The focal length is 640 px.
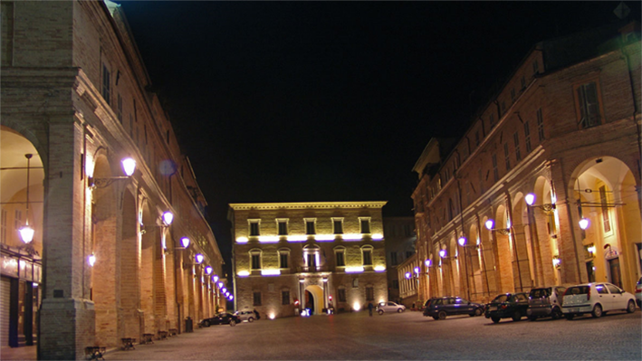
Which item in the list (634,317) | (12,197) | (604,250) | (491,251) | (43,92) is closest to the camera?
(43,92)

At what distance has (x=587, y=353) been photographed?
1212 cm

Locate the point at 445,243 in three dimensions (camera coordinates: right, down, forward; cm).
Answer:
(1103, 564, 5706)

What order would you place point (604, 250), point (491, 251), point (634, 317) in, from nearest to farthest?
point (634, 317)
point (604, 250)
point (491, 251)

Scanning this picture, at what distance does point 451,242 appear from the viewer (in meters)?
54.5

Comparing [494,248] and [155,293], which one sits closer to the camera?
[155,293]

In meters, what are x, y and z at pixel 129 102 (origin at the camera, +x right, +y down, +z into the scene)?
(-7.90, -3.22, 26.53)

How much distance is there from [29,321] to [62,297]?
12482 millimetres

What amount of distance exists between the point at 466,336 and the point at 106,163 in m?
12.9

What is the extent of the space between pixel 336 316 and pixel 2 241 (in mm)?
44023

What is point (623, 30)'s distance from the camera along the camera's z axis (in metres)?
28.7

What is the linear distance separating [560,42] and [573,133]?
17.4 ft

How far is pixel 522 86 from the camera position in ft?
114

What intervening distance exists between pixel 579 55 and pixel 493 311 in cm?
1385

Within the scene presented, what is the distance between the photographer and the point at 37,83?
1723cm

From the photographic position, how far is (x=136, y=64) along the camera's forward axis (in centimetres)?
2902

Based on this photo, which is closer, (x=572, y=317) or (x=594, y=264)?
(x=572, y=317)

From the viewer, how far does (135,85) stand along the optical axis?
27.4 metres

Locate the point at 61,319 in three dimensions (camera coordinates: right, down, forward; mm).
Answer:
(-6474, 3474, 15984)

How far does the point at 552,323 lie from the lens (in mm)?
23344

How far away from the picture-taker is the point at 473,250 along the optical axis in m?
48.6

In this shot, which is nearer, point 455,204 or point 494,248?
point 494,248

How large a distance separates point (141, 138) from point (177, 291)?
1097 cm
